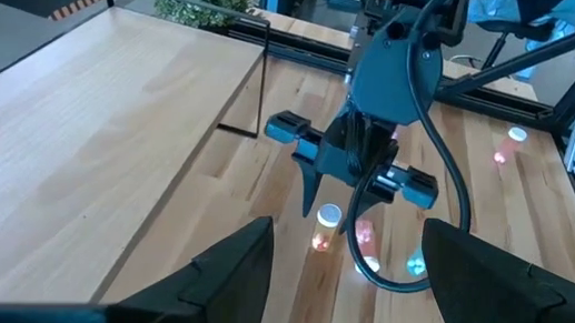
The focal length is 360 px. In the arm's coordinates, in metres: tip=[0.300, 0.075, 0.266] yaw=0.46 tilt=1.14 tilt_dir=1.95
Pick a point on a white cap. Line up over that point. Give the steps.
White cap: pixel (328, 212)
Where the gripper would land: below the image
Offset right in the image: about 0.033 m
Offset up in the image: about 0.184 m
Image right, in the arm's axes = (cos(yaw), sin(yaw)) = (cos(0.46), sin(0.46)) = (0.896, 0.444)
Image up, in the arm's axes = (-sin(yaw), cos(yaw)) = (-0.444, 0.896)
Move = offset right * image right + offset up * image up = 0.033 * (0.896, 0.444) + 0.184 * (-0.444, 0.896) = (-0.052, 0.180) m
New position = tip + move = (0.300, 0.075) + (-0.052, 0.180) = (0.248, 0.255) m
Distance to move = sqrt((-0.052)^2 + 0.180^2) = 0.187 m
Lined up before the move (within 0.02 m)? 0.187 >= 0.02, so no
